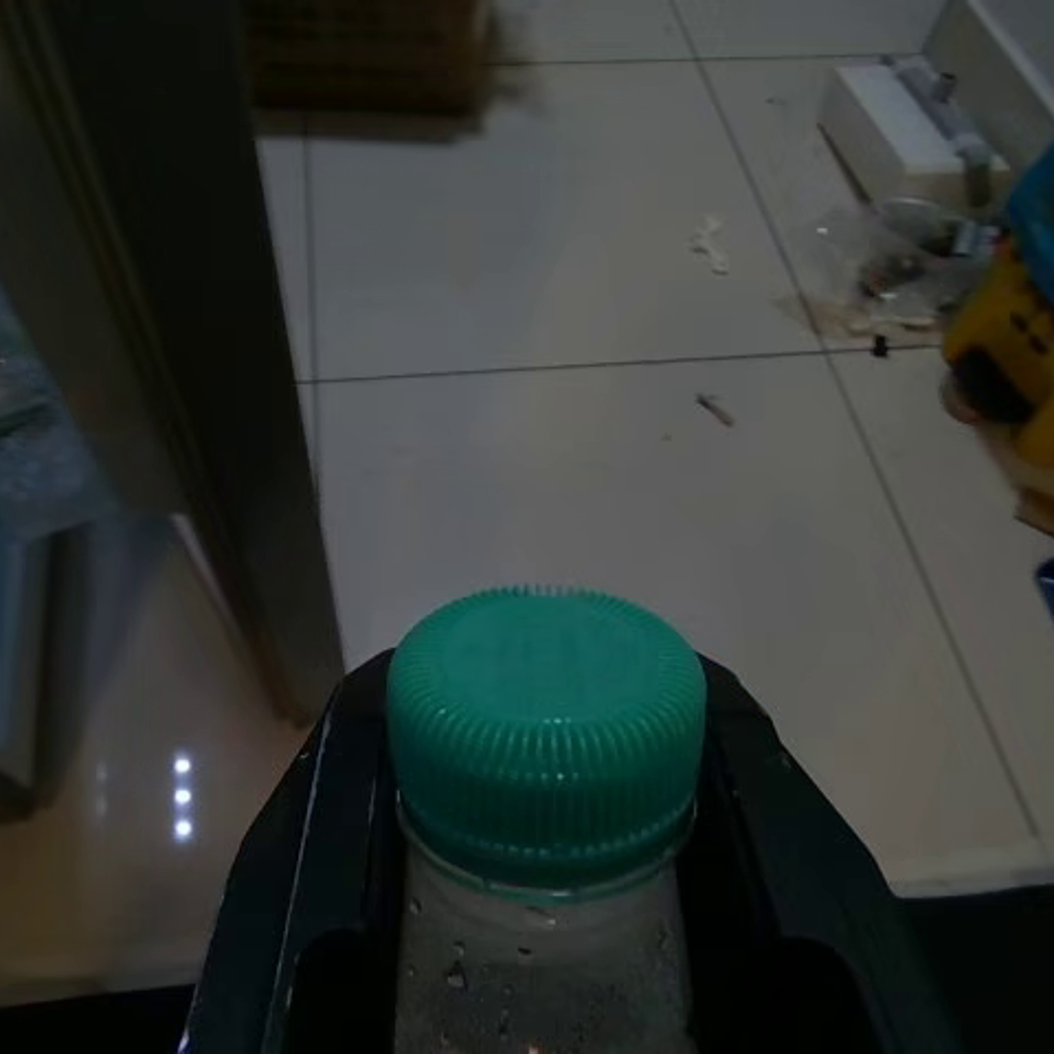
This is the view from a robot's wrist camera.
**I'd like to know the width of the green cap near column 547, row 708. Roughly is fine.**
1 in.

